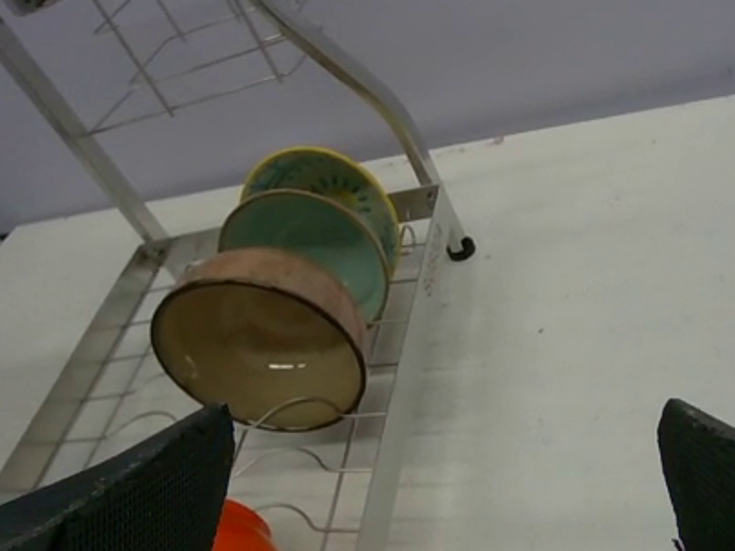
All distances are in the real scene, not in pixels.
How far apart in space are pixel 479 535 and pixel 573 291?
193mm

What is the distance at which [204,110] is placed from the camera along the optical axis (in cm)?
78.1

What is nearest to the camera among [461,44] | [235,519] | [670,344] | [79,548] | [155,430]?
[79,548]

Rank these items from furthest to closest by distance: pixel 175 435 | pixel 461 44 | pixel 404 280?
pixel 461 44 > pixel 404 280 > pixel 175 435

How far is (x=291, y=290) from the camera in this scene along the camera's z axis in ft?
1.267

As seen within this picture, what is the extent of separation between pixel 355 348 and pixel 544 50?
374mm

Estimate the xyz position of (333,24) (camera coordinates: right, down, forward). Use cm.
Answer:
(-2.9, -22.9, 67.5)

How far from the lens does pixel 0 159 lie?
0.909 metres

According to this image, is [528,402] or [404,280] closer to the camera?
[528,402]

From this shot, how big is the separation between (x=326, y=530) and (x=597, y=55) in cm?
46.0

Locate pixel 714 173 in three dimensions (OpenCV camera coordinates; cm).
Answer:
(26.9, -8.0, 53.2)

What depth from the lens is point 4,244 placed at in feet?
3.161

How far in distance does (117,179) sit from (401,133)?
249 millimetres

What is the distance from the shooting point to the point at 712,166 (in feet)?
1.771

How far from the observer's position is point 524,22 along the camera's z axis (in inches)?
24.55

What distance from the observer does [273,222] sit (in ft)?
1.620

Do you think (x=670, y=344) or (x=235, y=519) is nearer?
(x=235, y=519)

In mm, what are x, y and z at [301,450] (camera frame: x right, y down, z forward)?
(-46, 122, 503)

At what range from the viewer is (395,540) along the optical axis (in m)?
0.423

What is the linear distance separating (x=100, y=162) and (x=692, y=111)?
0.492 meters

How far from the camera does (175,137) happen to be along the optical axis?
81.8cm

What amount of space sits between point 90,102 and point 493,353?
0.551 m

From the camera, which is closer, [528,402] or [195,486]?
[195,486]
